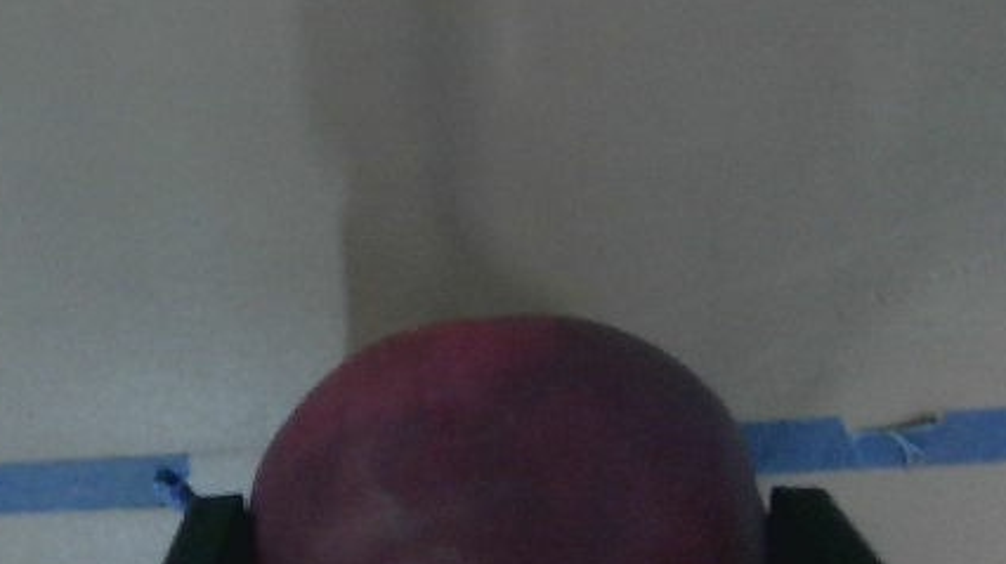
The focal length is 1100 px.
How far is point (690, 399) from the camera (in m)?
0.15
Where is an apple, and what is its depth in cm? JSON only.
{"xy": [508, 513], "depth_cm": 13.1}
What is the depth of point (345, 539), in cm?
13.5
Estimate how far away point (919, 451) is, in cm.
17.9
